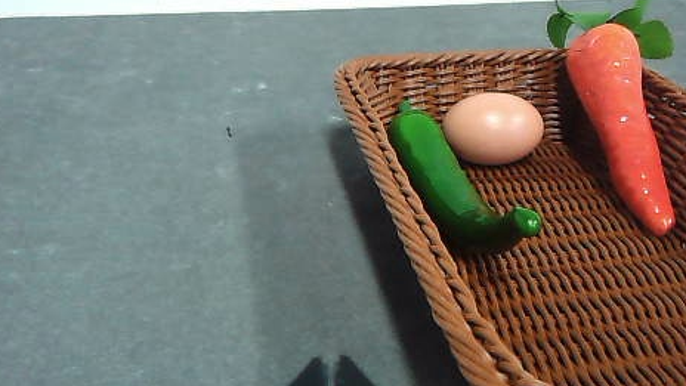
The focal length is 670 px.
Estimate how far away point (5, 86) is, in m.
0.528
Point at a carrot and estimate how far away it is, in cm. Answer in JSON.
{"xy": [605, 64], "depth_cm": 39.0}
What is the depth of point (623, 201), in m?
0.375
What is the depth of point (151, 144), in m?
0.453
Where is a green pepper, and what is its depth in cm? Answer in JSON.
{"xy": [463, 216], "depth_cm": 31.7}
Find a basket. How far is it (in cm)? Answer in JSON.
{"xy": [618, 349], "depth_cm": 28.2}
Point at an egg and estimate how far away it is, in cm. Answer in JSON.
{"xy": [490, 127], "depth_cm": 38.8}
